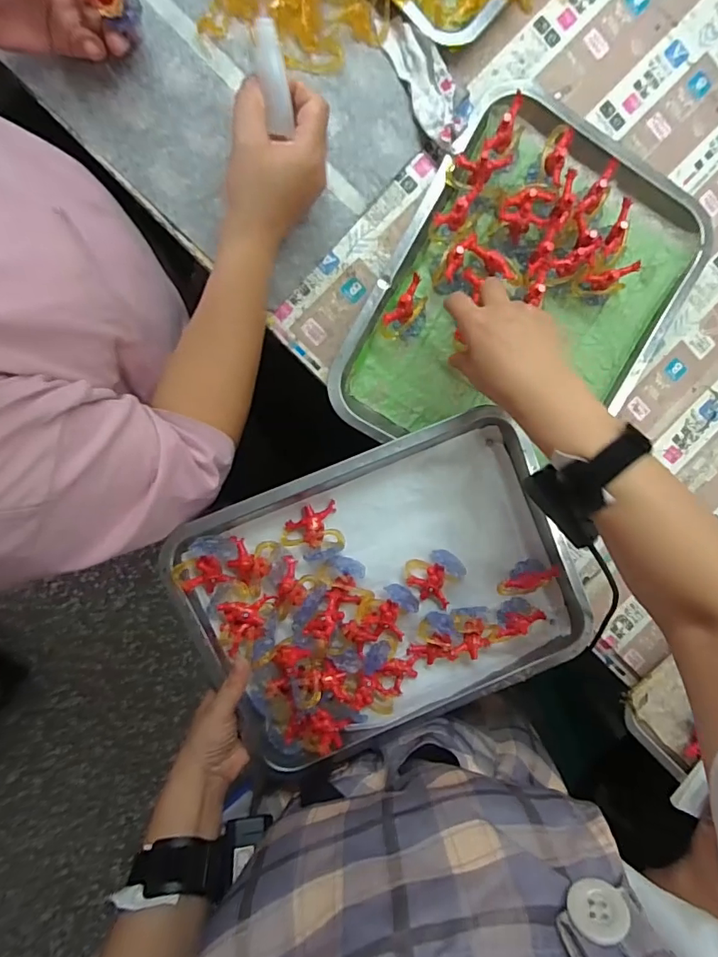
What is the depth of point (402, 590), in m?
0.445
